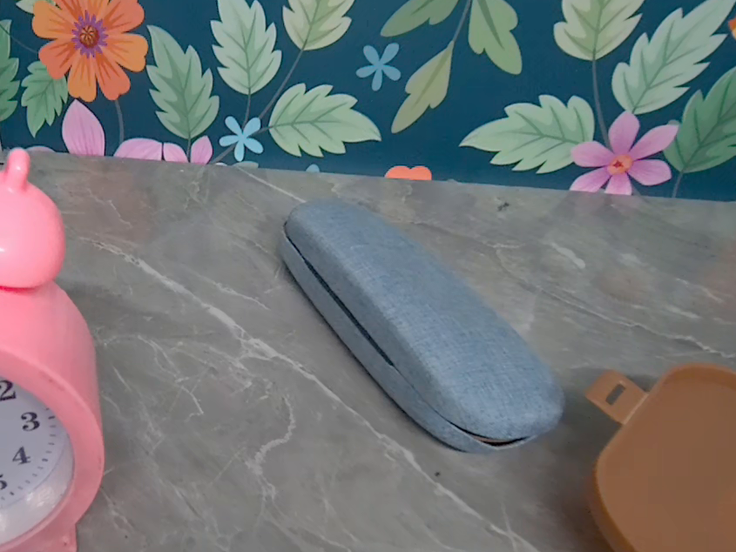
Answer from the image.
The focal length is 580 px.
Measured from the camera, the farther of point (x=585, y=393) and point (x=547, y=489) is point (x=585, y=393).
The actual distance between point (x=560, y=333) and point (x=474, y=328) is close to 7.5 cm.
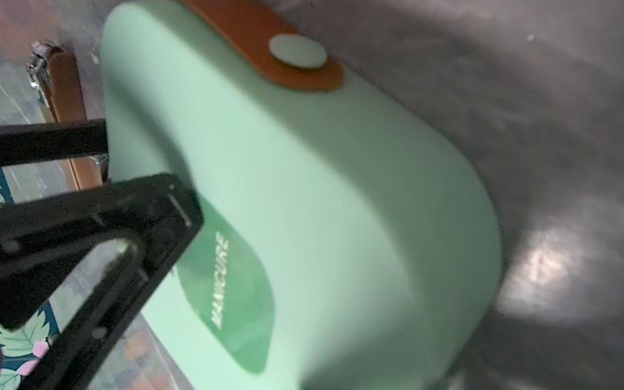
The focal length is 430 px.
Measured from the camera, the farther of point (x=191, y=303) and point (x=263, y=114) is point (x=191, y=303).
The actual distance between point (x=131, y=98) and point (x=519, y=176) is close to 9.3 cm.
